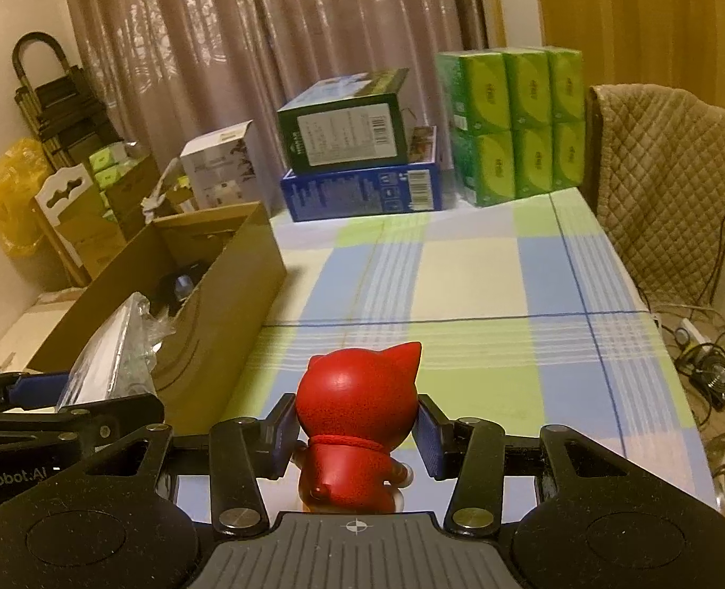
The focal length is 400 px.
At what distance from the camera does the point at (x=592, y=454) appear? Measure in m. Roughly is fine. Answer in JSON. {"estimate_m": 0.07}
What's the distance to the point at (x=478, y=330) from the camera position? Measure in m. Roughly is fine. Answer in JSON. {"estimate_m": 0.45}
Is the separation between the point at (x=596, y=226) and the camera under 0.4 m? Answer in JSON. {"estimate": false}
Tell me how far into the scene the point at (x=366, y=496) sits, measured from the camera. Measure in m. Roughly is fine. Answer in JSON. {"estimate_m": 0.10}
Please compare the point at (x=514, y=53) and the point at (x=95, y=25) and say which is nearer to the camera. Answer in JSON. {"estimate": "point at (x=514, y=53)"}
